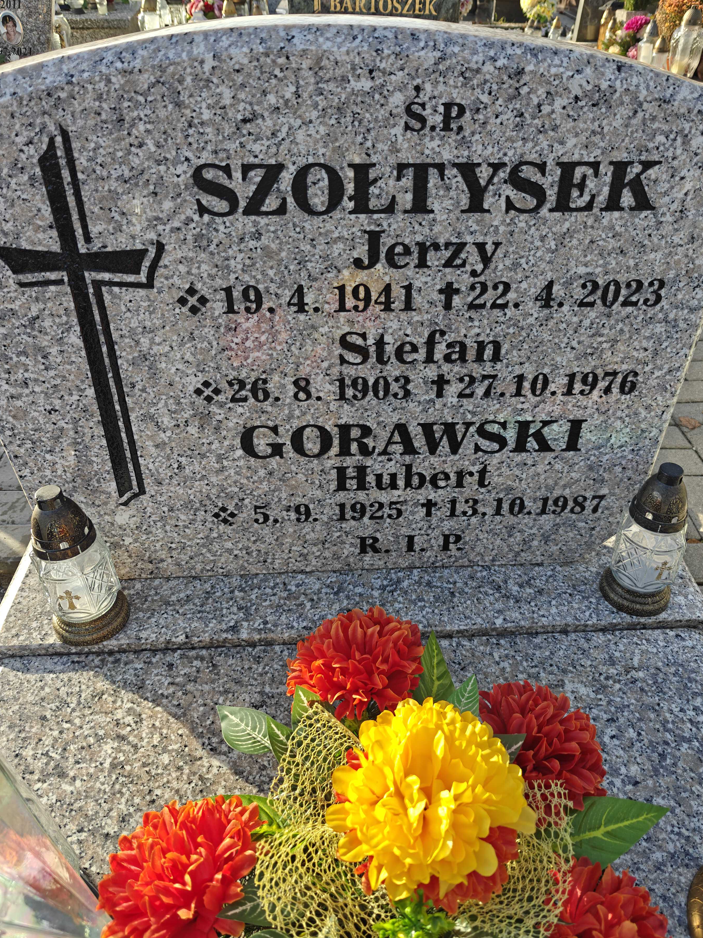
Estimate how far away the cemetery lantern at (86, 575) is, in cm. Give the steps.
Endpoints: (47, 485), (97, 643)
True size ≈ 21.0 cm
Size in the image = √((97 - 47)² + (643 - 485)²) = 166 px
Focal length ≈ 710 px
Depth = focal length × true size / size in the image = 710 × 21.0 / 166 = 89.8 cm
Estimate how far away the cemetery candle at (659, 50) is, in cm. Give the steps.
Endpoints: (661, 35), (659, 68)
True size ≈ 15.7 cm
Size in the image = √((661 - 659)² + (68 - 35)²) = 33 px
Depth = focal length × true size / size in the image = 710 × 15.7 / 33 = 337.8 cm
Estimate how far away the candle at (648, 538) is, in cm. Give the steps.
Endpoints: (675, 463), (627, 613)
True size ≈ 20.6 cm
Size in the image = √((675 - 627)² + (613 - 463)²) = 157 px
Depth = focal length × true size / size in the image = 710 × 20.6 / 157 = 93.2 cm
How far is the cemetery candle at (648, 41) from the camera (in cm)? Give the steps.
Endpoints: (653, 18), (642, 62)
True size ≈ 22.0 cm
Size in the image = √((653 - 642)² + (62 - 18)²) = 45 px
Depth = focal length × true size / size in the image = 710 × 22.0 / 45 = 347.1 cm
